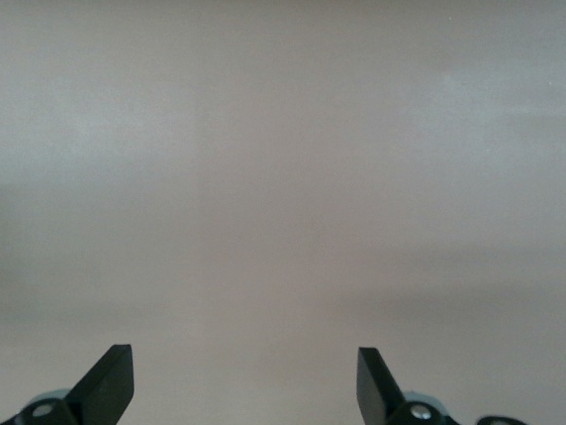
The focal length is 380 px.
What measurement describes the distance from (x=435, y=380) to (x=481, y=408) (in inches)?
3.54

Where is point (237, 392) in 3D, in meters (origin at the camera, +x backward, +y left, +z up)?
(-0.612, 0.073, -0.292)

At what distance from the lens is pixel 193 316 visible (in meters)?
0.60

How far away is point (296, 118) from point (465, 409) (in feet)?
1.77

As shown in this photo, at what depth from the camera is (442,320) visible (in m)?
0.60

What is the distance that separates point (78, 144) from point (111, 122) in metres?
0.06

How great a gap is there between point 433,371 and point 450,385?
37 millimetres

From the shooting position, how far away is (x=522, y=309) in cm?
60.5

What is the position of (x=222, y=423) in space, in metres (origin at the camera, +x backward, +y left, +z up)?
(-0.617, 0.100, -0.345)

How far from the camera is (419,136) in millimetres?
572

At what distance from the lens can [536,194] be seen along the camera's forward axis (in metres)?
0.58

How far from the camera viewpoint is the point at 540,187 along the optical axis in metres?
0.58

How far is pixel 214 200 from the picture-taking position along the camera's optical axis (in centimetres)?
57.8

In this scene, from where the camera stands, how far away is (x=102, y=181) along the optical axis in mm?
572

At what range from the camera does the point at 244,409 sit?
615 mm

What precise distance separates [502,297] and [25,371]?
0.77 m

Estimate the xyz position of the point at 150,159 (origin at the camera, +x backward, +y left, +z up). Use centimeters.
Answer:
(-56.9, 19.8, 7.9)

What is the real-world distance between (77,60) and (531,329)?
0.81m
